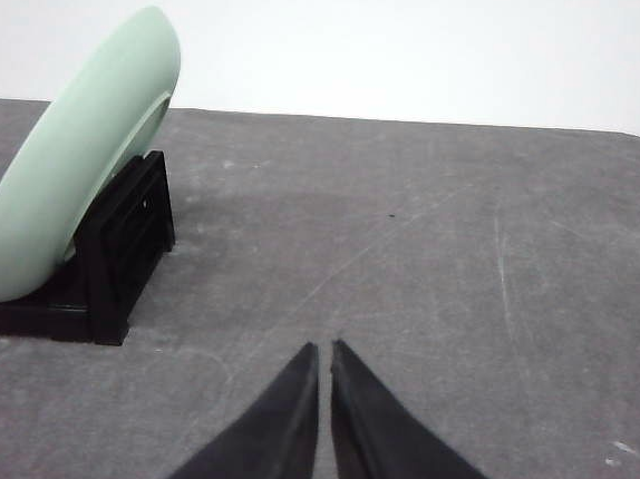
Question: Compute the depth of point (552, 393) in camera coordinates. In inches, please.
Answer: 11.1 inches

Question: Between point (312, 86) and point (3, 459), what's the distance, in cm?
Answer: 56.1 centimeters

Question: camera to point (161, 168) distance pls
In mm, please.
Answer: 355 millimeters

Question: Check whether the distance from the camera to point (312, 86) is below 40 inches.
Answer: yes

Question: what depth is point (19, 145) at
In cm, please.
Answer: 55.1 centimeters

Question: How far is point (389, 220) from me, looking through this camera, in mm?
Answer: 447 millimeters

